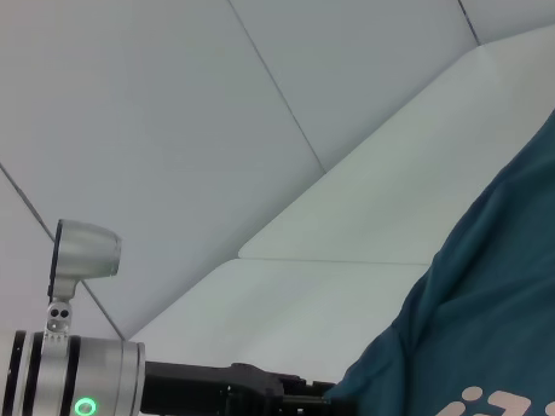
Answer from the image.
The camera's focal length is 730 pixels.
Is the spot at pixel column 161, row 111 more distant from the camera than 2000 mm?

no

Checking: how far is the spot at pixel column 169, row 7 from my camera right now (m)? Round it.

0.97

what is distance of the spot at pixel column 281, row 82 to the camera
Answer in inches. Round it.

42

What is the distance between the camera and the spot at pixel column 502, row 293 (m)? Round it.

0.56

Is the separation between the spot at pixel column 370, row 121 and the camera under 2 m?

yes

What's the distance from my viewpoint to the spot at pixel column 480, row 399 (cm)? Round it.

47

